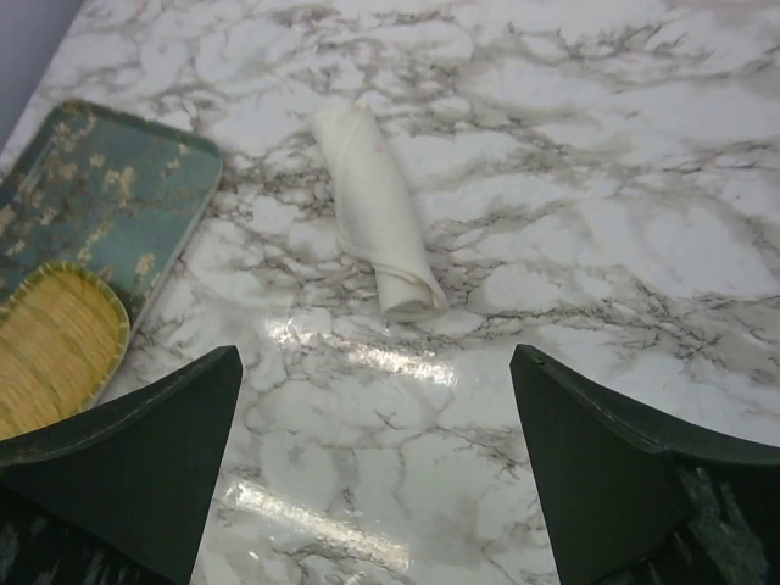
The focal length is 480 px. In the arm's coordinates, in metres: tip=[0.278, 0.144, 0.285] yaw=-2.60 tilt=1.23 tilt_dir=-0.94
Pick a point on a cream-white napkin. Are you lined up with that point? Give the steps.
Cream-white napkin: at (378, 222)
Spot straight below the gripper: (467, 427)
Gap right in the image ≈ -0.063 m
Gap up in the image ≈ 0.175 m
Image right, in the arm's axes = (cos(yaw), sin(yaw)) = (cos(-2.60), sin(-2.60)) = (-0.857, -0.516)
Image up, in the arm's axes = (-sin(yaw), cos(yaw)) = (0.516, -0.857)
Move = gap right × image right + gap up × image up = -0.063 × (-0.857, -0.516) + 0.175 × (0.516, -0.857) = (0.144, -0.117) m
Target = tip + move = (0.278, 0.144) + (0.144, -0.117) = (0.422, 0.027) m
Distance to move = √(0.144² + (-0.117)²) = 0.186 m
Lined up (within 0.02 m)? 0.186 ≥ 0.02, so no
